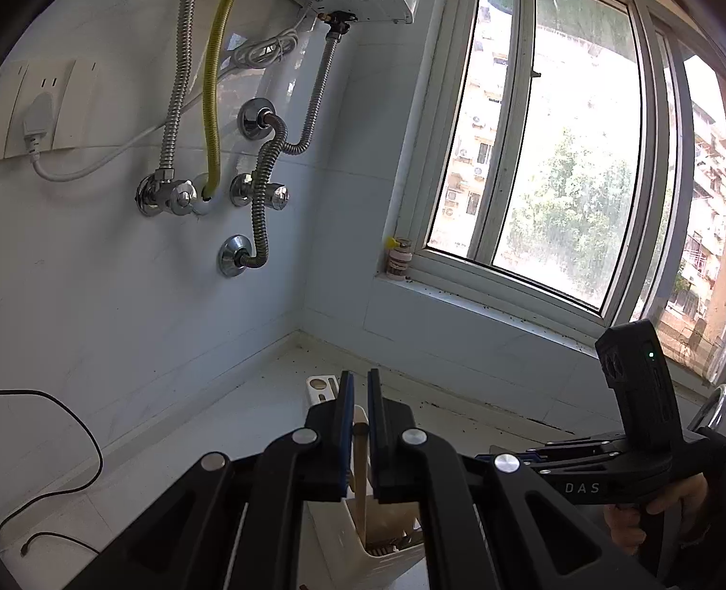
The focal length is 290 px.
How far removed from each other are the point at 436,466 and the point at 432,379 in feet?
1.784

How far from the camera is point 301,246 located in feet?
1.886

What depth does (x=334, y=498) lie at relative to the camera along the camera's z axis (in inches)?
2.52

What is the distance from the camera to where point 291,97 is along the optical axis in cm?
38.1

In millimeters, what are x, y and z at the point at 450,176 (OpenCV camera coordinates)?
(183, -251, 564)

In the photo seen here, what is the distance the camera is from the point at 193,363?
391 millimetres

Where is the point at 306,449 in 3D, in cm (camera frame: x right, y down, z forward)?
(-1.6, 4.2, 7.1)

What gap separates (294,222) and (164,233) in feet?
0.889

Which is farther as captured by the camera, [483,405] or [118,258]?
[483,405]

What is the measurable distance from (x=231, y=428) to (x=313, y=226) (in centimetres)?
41.7

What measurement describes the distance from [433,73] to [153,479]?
86.3 cm

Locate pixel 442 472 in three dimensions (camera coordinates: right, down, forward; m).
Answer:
(0.020, 0.044, 0.061)

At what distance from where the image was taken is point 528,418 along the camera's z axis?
0.506 meters

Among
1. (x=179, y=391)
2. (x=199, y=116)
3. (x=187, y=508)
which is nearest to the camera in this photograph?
(x=187, y=508)

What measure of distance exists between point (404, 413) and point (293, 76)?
0.485 metres

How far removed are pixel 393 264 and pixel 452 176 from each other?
0.231 meters

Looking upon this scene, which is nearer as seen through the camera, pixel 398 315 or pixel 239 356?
pixel 239 356

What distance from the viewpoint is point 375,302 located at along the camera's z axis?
0.586m

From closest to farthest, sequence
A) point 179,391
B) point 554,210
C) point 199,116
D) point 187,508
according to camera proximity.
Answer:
point 187,508 → point 199,116 → point 179,391 → point 554,210

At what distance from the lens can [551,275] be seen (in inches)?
21.43

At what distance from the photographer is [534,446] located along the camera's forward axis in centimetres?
47.7

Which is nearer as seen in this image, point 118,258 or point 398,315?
point 118,258

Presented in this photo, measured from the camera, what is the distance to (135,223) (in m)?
0.243
